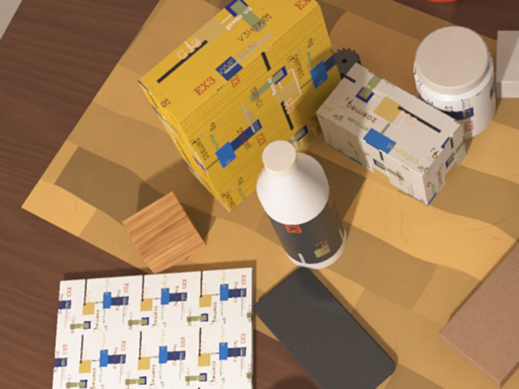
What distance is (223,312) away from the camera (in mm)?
1240

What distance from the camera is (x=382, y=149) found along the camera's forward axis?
1207 millimetres

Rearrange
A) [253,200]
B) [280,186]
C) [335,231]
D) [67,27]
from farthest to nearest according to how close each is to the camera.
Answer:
[67,27]
[253,200]
[335,231]
[280,186]

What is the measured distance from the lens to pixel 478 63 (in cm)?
118.4

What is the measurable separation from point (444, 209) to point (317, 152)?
0.149m

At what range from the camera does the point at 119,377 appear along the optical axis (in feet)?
4.048

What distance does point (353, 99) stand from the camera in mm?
1236

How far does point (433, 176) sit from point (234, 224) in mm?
214

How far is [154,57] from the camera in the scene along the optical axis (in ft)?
4.567

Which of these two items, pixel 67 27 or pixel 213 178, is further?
pixel 67 27

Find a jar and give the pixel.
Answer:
(456,77)

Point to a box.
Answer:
[392,133]

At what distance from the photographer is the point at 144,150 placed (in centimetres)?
134.5

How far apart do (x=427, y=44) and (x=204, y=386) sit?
1.301ft

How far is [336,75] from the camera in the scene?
1.248 metres

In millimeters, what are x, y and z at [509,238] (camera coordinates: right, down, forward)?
(246, 43, 1222)

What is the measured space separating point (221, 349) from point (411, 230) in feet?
0.733

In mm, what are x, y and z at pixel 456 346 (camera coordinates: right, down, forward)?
(184, 142, 1165)

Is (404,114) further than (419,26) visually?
No
